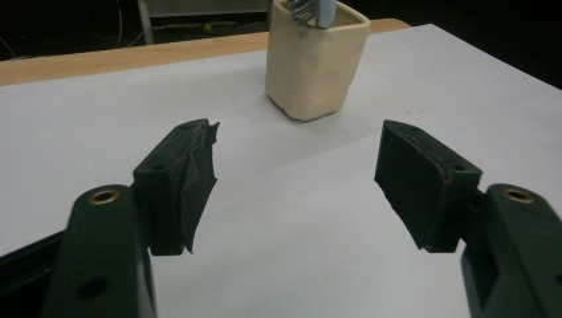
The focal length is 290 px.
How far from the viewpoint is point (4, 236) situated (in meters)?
0.20

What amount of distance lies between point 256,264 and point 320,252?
0.05 metres

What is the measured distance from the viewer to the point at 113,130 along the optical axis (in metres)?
0.28

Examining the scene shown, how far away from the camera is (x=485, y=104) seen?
42.3 centimetres

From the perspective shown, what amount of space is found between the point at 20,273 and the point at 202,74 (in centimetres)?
34.6

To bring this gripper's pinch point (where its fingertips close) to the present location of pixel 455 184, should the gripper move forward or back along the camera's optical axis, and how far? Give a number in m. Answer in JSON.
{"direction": "back", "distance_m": 0.032}

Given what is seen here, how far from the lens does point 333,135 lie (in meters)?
0.33

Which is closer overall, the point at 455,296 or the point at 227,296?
the point at 227,296

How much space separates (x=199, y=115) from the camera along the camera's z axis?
318 mm

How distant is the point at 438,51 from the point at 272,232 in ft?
1.66

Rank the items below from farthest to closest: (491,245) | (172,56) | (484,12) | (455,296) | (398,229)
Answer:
(484,12) → (172,56) → (398,229) → (455,296) → (491,245)

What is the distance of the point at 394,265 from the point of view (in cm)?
22.3

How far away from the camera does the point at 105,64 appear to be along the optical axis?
396 millimetres

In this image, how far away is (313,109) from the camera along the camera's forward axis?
1.035 ft

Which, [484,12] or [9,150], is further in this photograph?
[484,12]

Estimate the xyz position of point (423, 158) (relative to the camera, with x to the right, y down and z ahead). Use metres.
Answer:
(0.042, 0.000, 0.085)

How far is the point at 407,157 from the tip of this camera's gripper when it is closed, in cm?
3.9

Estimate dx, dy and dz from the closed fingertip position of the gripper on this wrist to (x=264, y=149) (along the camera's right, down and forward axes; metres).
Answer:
(-0.022, -0.006, 0.187)

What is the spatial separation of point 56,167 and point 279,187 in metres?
0.19

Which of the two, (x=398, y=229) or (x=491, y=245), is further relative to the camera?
(x=398, y=229)

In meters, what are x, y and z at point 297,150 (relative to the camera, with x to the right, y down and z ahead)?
(0.017, -0.009, 0.299)

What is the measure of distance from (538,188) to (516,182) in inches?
0.91

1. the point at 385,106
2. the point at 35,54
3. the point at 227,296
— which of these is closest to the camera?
the point at 227,296

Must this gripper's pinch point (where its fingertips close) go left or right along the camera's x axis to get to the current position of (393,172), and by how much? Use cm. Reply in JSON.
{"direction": "right", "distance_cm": 3.5}

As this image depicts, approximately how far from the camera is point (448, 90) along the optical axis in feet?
1.43

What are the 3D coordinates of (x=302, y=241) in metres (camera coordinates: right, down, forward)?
(0.017, 0.065, 0.227)

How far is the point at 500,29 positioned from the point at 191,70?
2.529 feet
